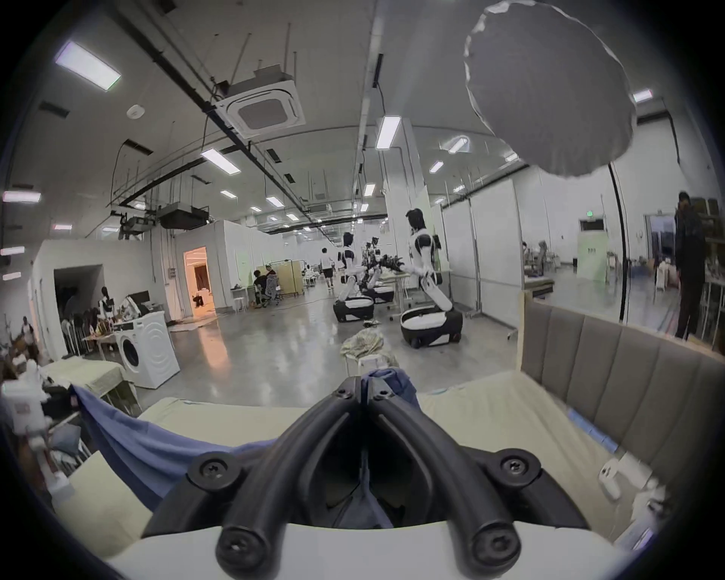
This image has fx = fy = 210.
<question>Quick one: depth of the spot at pixel [386, 173]? Use metres. Format: JSON</question>
<answer>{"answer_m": 5.43}</answer>
<question>The spot at pixel [486, 162] is how far from the camera? Use metres. Format: JSON</question>
<answer>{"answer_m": 7.01}</answer>
<question>What's the camera's distance to the spot at pixel [200, 329]? Use metres. Format: JSON</question>
<answer>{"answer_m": 4.41}</answer>
<question>What depth does the camera see the spot at pixel [281, 400] at? Use metres. Format: JSON</question>
<answer>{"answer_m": 1.66}</answer>
<question>Tell me which of the spot at pixel [294, 230] and the spot at pixel [188, 375] is more distant from the lens. Format: JSON</question>
<answer>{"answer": "spot at pixel [294, 230]"}</answer>
<question>More than 3.4 m between the camera and the spot at pixel [376, 214]? Format: JSON</question>
<answer>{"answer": true}</answer>
